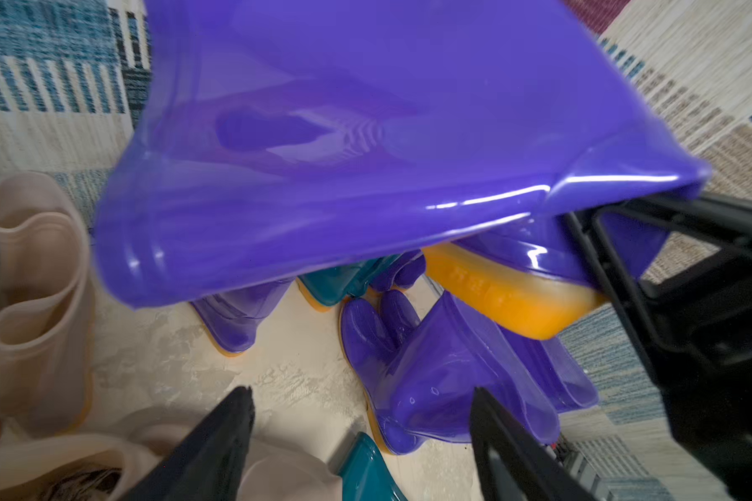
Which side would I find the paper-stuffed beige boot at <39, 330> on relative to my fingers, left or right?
left

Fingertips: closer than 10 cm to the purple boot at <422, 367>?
no

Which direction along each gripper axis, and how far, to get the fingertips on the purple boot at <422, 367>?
right by 7.3 cm, down by 19.6 cm, forward by 18.1 cm

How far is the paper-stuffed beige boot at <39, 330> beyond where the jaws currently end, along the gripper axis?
~7.5 cm

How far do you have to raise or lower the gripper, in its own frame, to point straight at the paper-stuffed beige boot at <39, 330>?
down by 4.1 cm

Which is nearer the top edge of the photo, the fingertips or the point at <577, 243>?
the point at <577, 243>

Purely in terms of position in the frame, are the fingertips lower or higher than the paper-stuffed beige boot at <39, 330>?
lower

